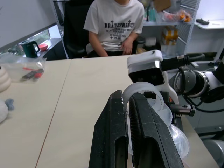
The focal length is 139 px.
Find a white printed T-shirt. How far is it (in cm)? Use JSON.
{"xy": [115, 24], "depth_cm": 107.4}
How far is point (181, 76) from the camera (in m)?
0.278
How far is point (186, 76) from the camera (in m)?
0.276
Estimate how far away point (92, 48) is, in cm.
112.3
